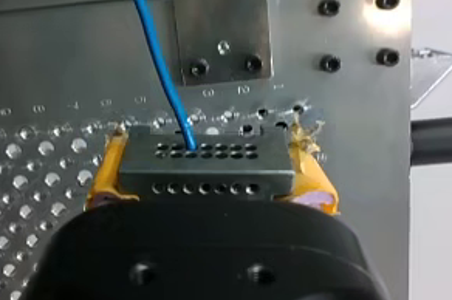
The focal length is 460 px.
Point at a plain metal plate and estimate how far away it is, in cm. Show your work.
Location: (214, 5)
Opposite edges: (174, 11), (266, 3)
Span in the image = √((266 - 174)² + (11 - 3)²) = 92 px
Actual span ≈ 5.2 cm
Distance = focal length · actual span / span in the image = 460 · 5.2 / 92 = 26.0 cm
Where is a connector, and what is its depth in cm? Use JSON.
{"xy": [203, 163], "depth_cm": 11.5}
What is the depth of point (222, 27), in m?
0.26
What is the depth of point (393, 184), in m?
0.30
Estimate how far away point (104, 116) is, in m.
0.28
